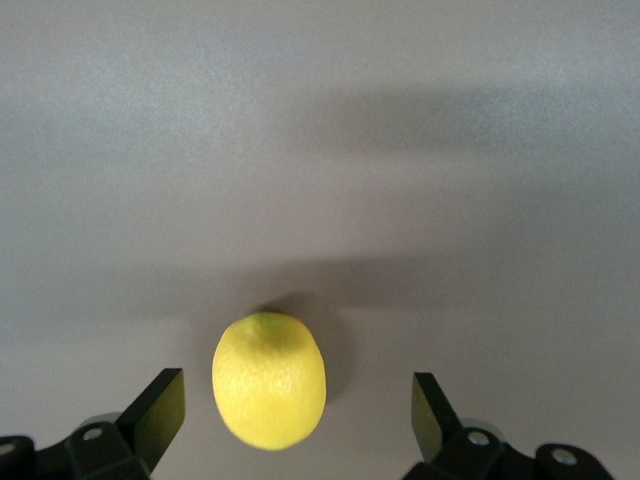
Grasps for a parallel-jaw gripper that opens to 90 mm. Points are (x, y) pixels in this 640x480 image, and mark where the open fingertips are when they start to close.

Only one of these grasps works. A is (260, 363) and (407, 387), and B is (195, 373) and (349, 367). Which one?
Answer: B

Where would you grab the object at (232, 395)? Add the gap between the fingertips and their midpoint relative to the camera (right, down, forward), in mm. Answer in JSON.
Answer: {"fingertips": [[197, 357], [345, 383]], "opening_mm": 87, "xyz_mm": [-29, 73, 223]}

